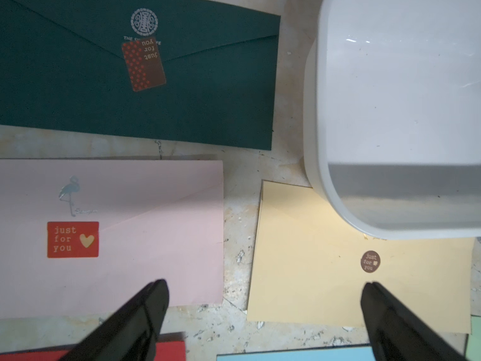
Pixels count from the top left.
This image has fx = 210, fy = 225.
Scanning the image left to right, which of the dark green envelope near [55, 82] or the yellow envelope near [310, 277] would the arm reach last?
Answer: The yellow envelope
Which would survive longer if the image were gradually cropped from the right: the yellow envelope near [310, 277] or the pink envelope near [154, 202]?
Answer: The pink envelope
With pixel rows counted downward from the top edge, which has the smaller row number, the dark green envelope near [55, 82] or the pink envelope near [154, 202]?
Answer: The dark green envelope
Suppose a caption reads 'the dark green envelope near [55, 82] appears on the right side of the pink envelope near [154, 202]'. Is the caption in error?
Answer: Yes
